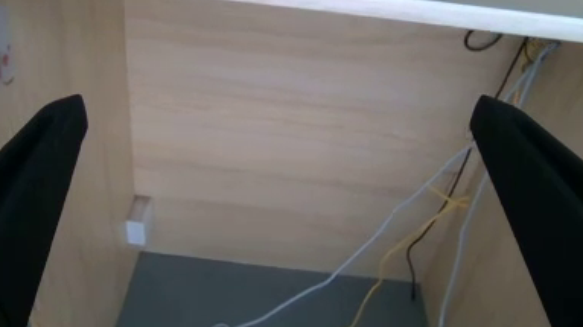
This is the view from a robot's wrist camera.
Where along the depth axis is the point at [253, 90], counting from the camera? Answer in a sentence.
That's 35.9 inches.

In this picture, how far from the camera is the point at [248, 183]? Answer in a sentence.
That's 42.2 inches.

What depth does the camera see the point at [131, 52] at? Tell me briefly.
33.6 inches or so.

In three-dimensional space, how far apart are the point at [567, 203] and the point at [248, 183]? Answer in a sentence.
That's roughly 38.8 inches.

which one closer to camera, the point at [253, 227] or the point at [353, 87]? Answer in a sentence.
The point at [353, 87] is in front.

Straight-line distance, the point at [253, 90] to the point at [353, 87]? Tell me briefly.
Somewhere around 7.3 inches.

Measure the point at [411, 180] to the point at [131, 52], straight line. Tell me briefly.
Roughly 24.4 inches in a straight line.

